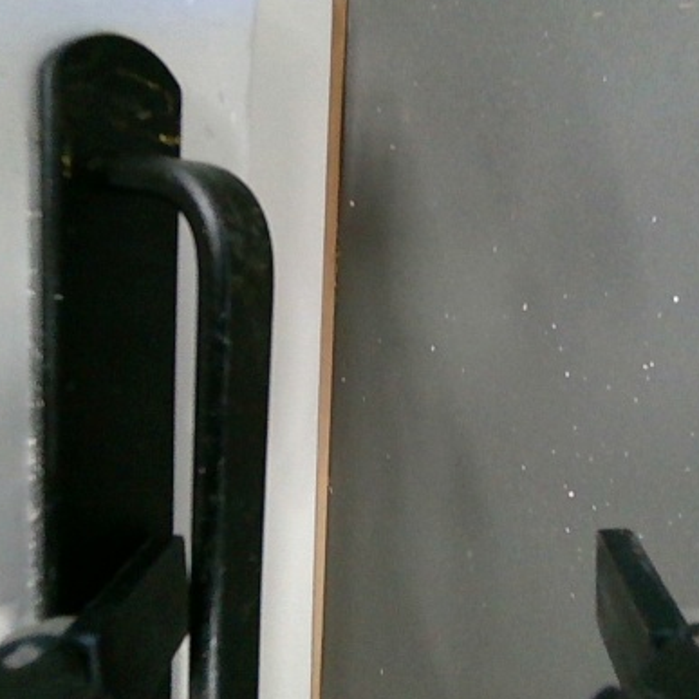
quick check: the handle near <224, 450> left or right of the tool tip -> left
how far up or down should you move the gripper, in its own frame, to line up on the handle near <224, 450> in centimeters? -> up: 4.1 centimetres
